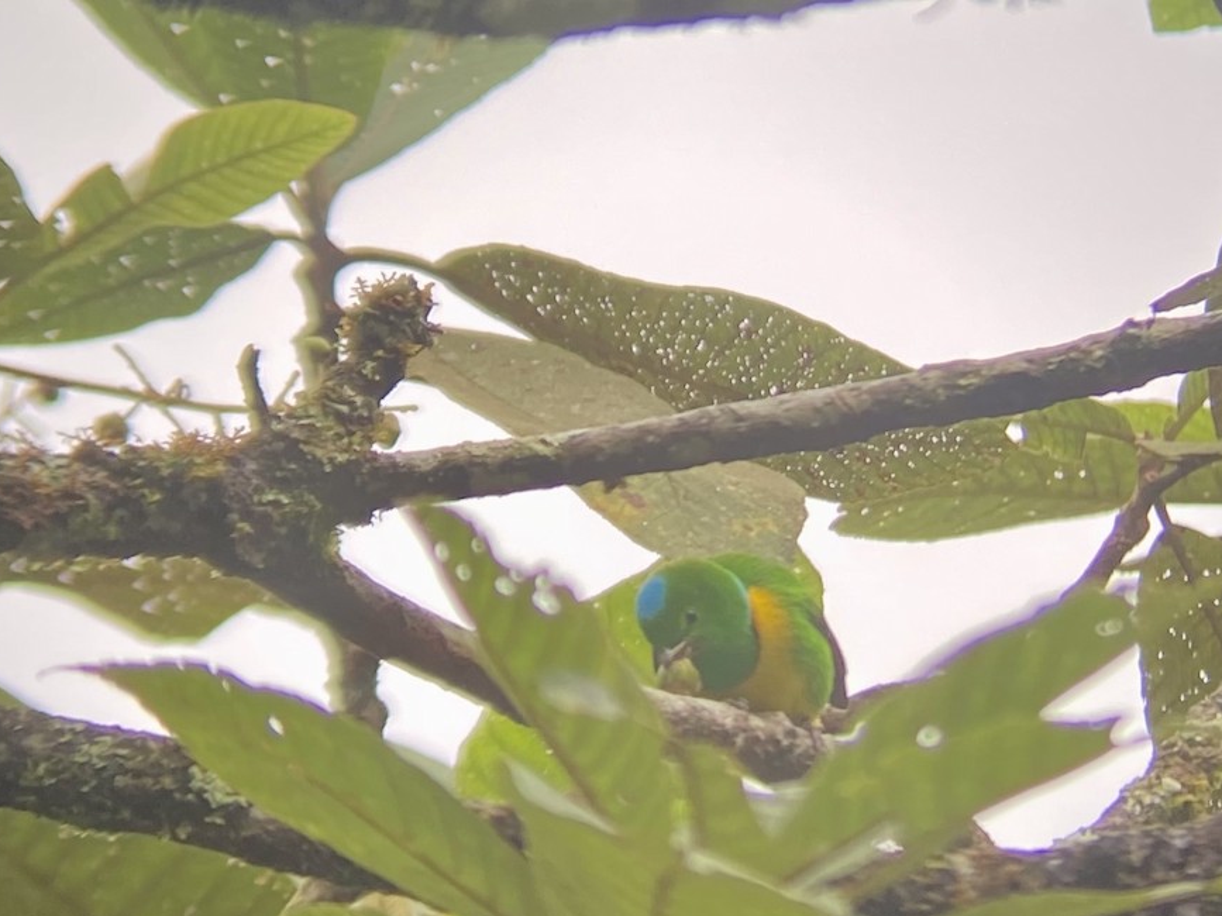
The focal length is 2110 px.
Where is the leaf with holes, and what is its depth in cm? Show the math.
Location: (681, 344)
Edge pixels: (448, 255), (922, 441)
Apparent size = sqrt((922 - 448)**2 + (441 - 255)**2) = 509 px
Physical size ~ 22.3 cm
Distance from the camera = focal length * physical size / apparent size = 2110 * 22.3 / 509 = 92.4 cm
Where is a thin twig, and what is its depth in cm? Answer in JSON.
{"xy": [100, 388], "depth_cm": 84.4}
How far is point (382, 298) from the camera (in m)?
0.774
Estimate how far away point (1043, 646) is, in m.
0.509
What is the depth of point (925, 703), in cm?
51.2
